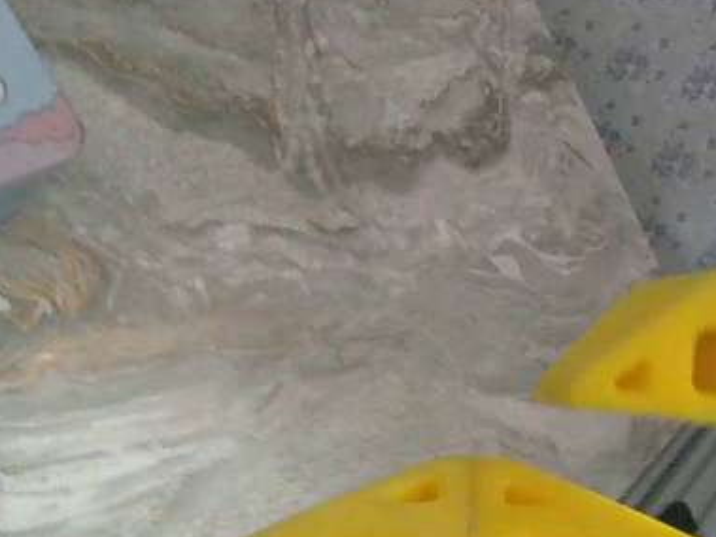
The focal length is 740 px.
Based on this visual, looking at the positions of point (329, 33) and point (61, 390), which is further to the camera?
point (329, 33)

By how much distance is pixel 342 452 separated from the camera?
0.435m

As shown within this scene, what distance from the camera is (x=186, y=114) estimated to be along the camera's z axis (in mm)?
442

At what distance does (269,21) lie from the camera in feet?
1.655

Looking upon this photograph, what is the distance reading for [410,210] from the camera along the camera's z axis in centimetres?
53.0

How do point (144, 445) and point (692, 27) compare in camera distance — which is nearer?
point (144, 445)

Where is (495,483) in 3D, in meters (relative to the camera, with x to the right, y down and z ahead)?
(0.015, 0.024, 0.082)

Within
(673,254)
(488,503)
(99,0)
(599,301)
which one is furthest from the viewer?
(673,254)

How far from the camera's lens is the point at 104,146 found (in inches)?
16.00

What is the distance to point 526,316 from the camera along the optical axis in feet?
1.869

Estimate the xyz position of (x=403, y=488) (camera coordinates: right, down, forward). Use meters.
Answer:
(0.005, 0.024, 0.083)

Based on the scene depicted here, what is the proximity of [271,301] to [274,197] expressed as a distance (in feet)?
0.219

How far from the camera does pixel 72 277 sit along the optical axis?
1.234 ft

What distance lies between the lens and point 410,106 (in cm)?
56.6

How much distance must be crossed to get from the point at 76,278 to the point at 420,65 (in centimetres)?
32.6

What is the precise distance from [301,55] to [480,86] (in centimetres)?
18.7

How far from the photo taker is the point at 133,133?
1.373 feet

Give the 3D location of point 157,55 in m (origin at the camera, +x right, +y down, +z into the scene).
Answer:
(-0.116, -0.124, 0.443)

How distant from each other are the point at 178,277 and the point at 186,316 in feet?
0.071

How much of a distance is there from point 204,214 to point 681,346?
34.6 centimetres

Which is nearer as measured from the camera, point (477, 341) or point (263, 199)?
point (263, 199)

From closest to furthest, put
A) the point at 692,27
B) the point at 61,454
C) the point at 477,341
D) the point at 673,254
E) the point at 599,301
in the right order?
the point at 61,454 < the point at 477,341 < the point at 599,301 < the point at 692,27 < the point at 673,254

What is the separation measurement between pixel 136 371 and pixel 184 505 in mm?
68
